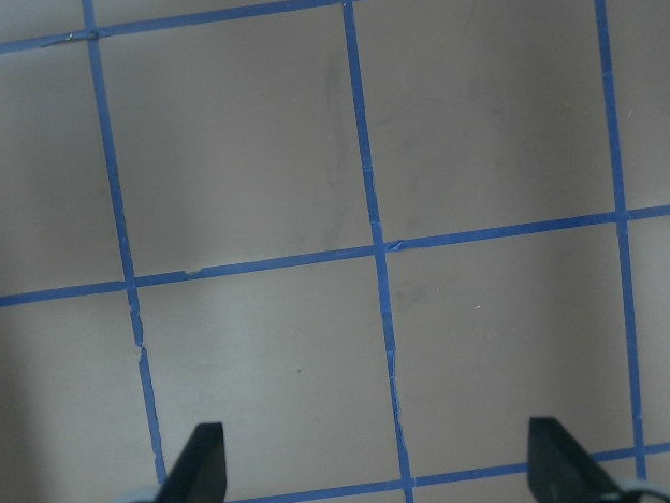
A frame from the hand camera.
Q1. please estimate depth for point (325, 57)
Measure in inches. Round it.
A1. 18 inches.

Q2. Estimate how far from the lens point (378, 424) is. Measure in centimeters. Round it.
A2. About 49 centimeters from the camera.

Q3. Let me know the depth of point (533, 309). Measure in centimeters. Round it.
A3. Somewhere near 48 centimeters.

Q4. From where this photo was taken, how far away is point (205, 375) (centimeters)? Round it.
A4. Point (205, 375) sits about 49 centimeters away.

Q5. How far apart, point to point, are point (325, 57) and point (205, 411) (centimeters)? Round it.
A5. approx 36 centimeters

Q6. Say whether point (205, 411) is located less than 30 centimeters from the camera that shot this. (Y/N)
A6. N

